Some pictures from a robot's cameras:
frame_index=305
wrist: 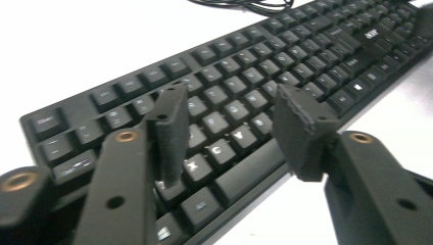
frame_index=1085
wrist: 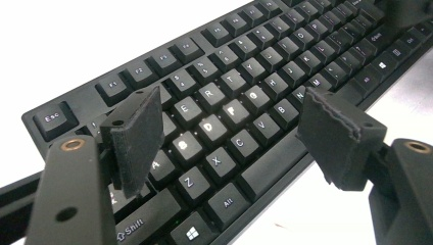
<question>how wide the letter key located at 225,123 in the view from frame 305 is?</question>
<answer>14 mm</answer>
